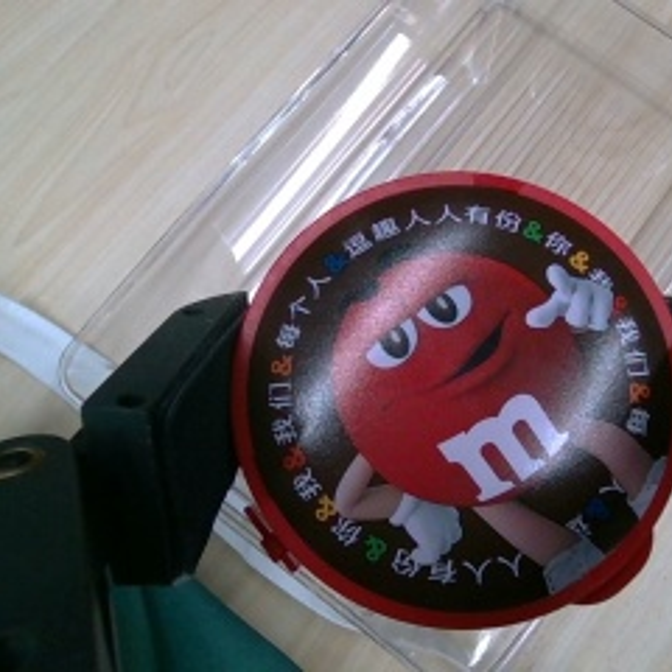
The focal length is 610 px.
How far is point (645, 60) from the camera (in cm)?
29.7
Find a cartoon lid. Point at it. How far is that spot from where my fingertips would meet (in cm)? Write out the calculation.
Where the fingertips would meet: pixel (466, 347), depth ≈ 11.2 cm
Cartoon lid: pixel (463, 379), depth ≈ 8.7 cm
Forward = object depth − fingertip depth = 8.7 − 11.2 = -2.5 cm
Right of the fingertips ≈ -0.3 cm
Down from the fingertips ≈ 0.4 cm
Distance = √(forward² + right² + down²) = √((-2.5)² + (-0.3)² + 0.4²) = 2.5 cm
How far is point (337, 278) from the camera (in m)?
0.090
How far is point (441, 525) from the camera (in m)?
0.085
